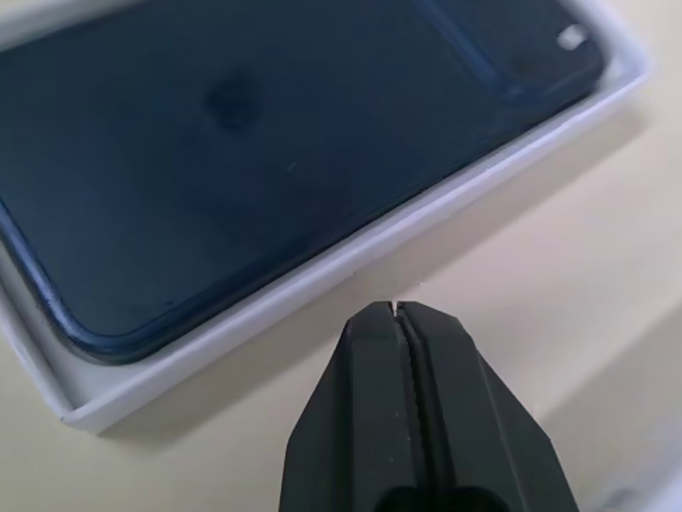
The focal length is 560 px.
How far apart are the spot at (606, 71) and the spot at (248, 270) in real space, point to point (mm)?
130
Out of the spot at (606, 71) and the spot at (248, 270), which is closer in?
spot at (248, 270)
Who's farther from the camera here, the spot at (433, 445) or the spot at (273, 282)?
spot at (273, 282)
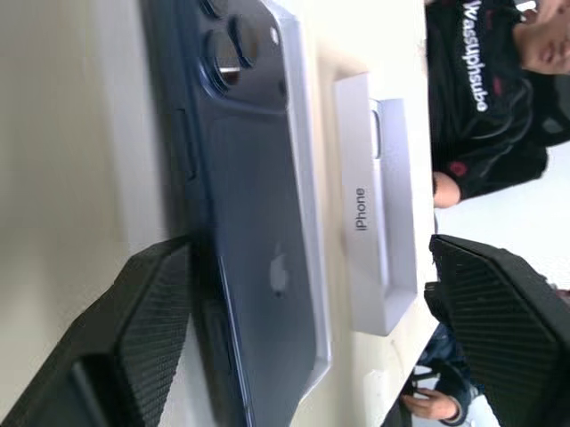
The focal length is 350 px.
How far apart are the spot at (167, 148) and the spot at (163, 217) in real space, point to point (mm)?
21
Out of the spot at (350, 253) and the spot at (115, 240), which is closer in?
spot at (115, 240)
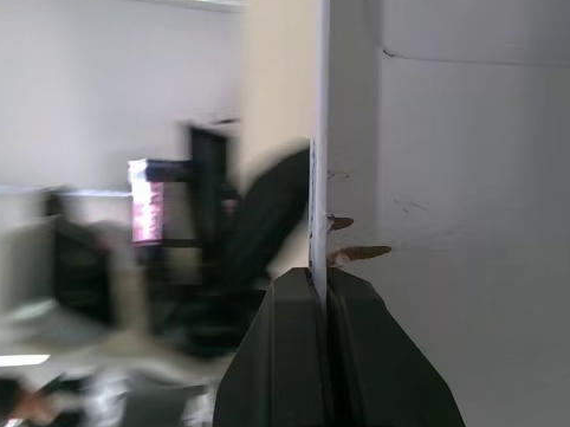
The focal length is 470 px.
How far apart are the spot at (392, 59) and the spot at (494, 1) in real space, point to point (mm)?
29
Out of the spot at (494, 1) and the spot at (322, 248), which is closer in?
spot at (322, 248)
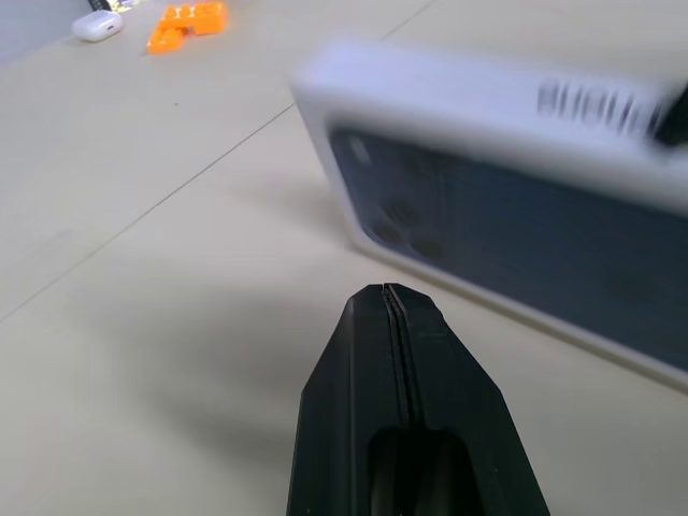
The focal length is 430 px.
How far apart are the spot at (81, 284) and the spot at (31, 307) in real space, point to point (mm)?
25
Out of the spot at (536, 333) and the spot at (81, 284), which is closer in?
spot at (536, 333)
